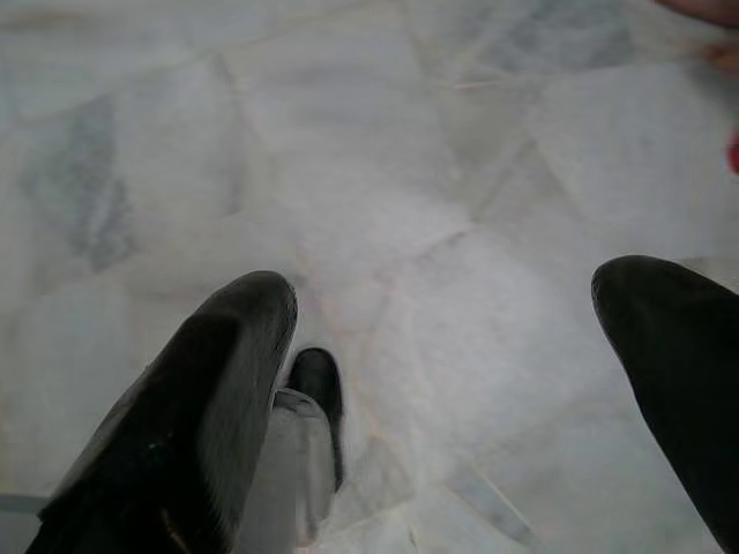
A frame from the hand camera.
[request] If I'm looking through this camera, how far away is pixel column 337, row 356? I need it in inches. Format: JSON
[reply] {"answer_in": 25.2}
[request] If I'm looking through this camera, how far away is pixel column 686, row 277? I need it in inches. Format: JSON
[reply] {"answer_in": 3.2}
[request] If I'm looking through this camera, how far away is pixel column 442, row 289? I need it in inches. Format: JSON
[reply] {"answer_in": 25.6}
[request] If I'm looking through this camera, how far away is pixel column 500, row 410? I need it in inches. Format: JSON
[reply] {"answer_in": 25.0}
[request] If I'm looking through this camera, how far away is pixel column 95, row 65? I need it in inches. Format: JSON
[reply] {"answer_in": 28.9}
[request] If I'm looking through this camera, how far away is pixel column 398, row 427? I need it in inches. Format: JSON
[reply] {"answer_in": 24.9}
